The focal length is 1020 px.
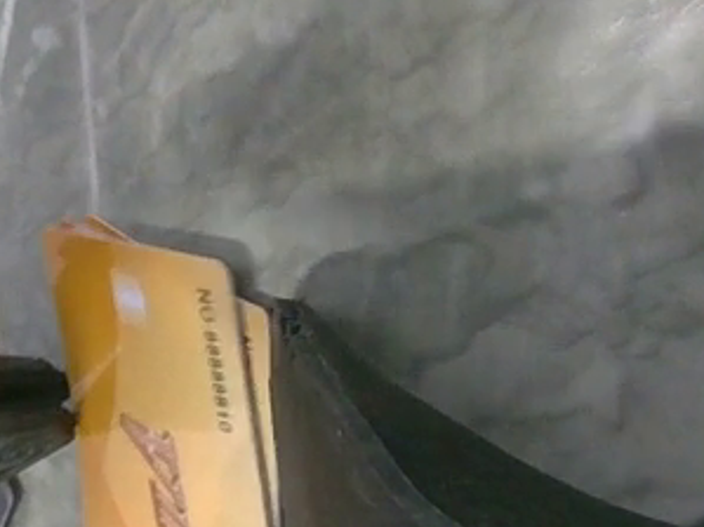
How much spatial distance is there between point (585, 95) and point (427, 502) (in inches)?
2.04

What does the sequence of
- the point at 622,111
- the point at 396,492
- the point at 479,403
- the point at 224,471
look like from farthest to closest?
the point at 224,471 → the point at 479,403 → the point at 622,111 → the point at 396,492

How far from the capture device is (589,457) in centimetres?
12.7

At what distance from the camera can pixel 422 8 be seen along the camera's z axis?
0.397 ft

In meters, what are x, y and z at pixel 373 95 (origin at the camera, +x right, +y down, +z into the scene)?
(0.002, -0.021, 0.130)

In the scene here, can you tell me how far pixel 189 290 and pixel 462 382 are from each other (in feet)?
0.166

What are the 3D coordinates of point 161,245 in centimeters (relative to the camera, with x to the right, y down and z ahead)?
(-3.2, -0.3, 17.0)

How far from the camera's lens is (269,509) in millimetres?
171

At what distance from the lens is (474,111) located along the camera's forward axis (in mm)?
121

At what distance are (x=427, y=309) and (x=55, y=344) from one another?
0.334 ft

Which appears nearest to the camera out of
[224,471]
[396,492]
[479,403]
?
[396,492]

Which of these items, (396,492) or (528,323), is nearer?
(396,492)

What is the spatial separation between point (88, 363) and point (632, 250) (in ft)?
0.378

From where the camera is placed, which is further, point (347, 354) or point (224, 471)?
point (224, 471)

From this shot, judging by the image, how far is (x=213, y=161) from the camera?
155 mm

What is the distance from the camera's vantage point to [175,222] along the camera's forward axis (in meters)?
0.166

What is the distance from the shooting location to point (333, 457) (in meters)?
0.095

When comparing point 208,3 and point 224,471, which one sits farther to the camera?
point 224,471

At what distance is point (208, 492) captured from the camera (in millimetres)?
179

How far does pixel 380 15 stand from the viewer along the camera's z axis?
125mm

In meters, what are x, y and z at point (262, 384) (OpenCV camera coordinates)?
(-0.014, 0.019, 0.161)

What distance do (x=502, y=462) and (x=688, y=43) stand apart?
0.144 feet
